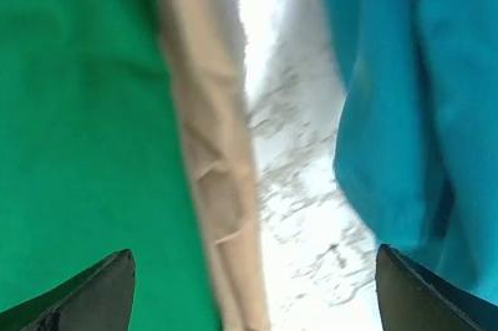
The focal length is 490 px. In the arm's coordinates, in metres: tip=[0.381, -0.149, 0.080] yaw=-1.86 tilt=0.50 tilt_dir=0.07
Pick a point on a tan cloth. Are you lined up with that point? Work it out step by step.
Tan cloth: pixel (203, 52)
Spot straight below the gripper: (284, 181)
Offset right in the image ≈ -0.032 m
Offset up in the image ≈ 0.054 m
Image right, in the arm's axes = (cos(yaw), sin(yaw)) = (cos(-1.86), sin(-1.86)) = (-0.285, -0.958)
Image up, in the arm's axes = (-sin(yaw), cos(yaw)) = (0.958, -0.285)
Move = offset right * image right + offset up * image up = -0.032 * (-0.285, -0.958) + 0.054 * (0.958, -0.285) = (0.061, 0.015) m
New position = tip + move = (0.381, -0.149) + (0.061, 0.015) = (0.442, -0.134) m
Distance to move = sqrt(0.061^2 + 0.015^2) = 0.063 m
Lined up (within 0.02 m)? 0.063 >= 0.02, so no
